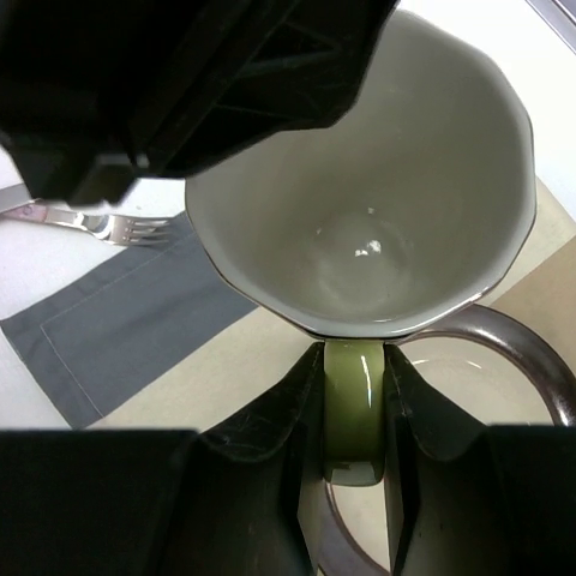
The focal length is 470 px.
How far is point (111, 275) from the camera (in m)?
0.354
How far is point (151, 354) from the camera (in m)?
0.343
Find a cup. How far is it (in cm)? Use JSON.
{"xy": [364, 227], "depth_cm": 16.8}
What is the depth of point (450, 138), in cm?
13.0
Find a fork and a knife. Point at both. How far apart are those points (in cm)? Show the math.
Fork: pixel (113, 228), depth ~ 36.4 cm
Knife: pixel (1, 201), depth ~ 35.6 cm
Offset in the image plane ~ 8.5 cm
Depth offset = 36.4 - 35.6 = 0.8 cm
Distance = sqrt(offset in the image plane**2 + depth offset**2) = sqrt(8.5**2 + 0.8**2) = 8.5 cm
